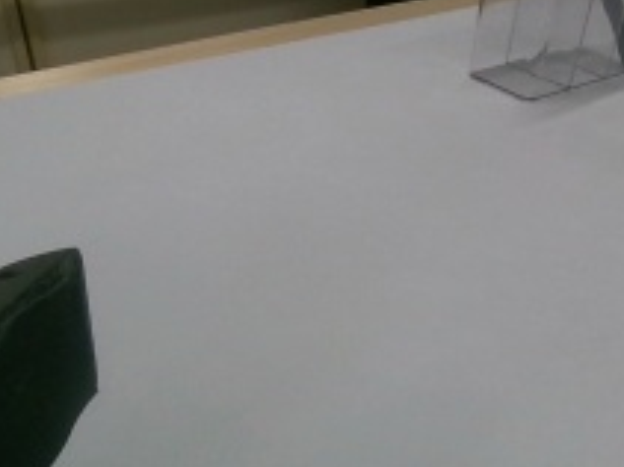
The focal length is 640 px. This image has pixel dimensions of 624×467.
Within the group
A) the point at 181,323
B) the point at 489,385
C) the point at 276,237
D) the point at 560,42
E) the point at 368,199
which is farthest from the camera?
the point at 560,42

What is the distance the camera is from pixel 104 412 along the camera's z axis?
20.8cm

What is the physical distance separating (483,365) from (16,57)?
4.774ft

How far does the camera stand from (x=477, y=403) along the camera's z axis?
0.700 ft

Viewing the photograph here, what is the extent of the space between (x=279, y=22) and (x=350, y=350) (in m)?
1.695

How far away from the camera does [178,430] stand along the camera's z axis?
0.202 metres

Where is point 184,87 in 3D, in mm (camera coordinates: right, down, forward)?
(-84, -97, 429)

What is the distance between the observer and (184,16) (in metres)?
1.629

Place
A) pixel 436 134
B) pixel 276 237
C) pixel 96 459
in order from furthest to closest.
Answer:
pixel 436 134 > pixel 276 237 > pixel 96 459

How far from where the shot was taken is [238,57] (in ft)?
1.569

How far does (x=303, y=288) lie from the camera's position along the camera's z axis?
260 mm

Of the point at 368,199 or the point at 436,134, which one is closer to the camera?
the point at 368,199

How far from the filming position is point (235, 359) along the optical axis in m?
0.228

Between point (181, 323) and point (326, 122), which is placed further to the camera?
point (326, 122)

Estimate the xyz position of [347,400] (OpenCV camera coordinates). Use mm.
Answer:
(12, 55, 213)

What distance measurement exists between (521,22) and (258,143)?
0.190 metres

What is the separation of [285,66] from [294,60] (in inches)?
0.60

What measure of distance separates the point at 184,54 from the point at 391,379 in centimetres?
39.2

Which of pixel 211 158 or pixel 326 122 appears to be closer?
pixel 211 158

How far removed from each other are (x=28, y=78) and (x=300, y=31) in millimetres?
229

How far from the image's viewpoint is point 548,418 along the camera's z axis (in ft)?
0.684

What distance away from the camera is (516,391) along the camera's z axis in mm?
218

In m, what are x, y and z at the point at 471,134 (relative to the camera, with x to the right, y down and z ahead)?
(0.095, -0.059, 0.381)
